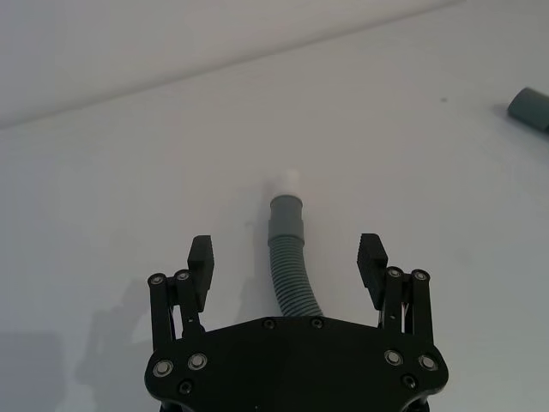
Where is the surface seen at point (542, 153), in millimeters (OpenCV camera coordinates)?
(233, -47, 290)

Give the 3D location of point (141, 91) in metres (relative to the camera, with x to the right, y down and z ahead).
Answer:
(-0.141, -0.124, 0.358)

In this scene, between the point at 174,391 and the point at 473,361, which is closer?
the point at 174,391

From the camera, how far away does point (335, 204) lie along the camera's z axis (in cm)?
26.1

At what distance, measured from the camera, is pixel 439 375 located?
0.10m

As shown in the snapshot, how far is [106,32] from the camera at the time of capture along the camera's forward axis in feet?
1.05

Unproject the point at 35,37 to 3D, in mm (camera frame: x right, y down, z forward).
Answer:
(-212, -151, 298)

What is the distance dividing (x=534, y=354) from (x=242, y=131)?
27.0cm

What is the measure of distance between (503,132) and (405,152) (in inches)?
3.91

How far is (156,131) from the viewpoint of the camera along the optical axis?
1.046 feet

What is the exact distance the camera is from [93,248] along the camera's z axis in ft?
0.82

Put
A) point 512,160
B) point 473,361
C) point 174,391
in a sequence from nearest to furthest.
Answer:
1. point 174,391
2. point 473,361
3. point 512,160

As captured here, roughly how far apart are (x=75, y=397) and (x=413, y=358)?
0.649 ft

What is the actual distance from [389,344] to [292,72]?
0.32 metres

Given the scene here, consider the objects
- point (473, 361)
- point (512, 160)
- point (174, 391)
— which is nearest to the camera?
point (174, 391)

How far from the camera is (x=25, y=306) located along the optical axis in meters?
0.23

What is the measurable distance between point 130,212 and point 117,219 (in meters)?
0.01

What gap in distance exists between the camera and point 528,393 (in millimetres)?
188

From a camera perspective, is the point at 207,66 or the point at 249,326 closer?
the point at 249,326

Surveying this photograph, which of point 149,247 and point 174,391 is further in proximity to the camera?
point 149,247

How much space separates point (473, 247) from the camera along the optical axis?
239 mm

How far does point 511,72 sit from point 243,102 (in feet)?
0.96

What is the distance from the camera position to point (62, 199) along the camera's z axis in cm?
27.3
